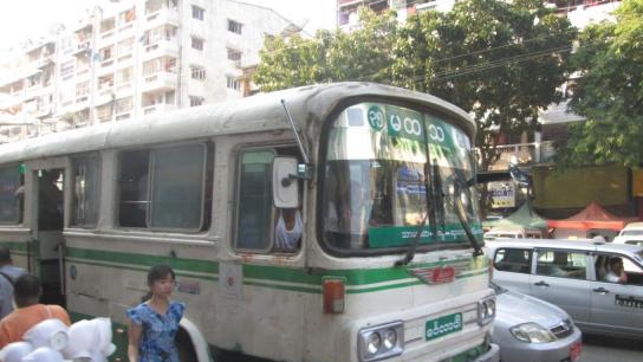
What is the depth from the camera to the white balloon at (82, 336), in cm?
297.1
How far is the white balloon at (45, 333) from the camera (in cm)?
288.1
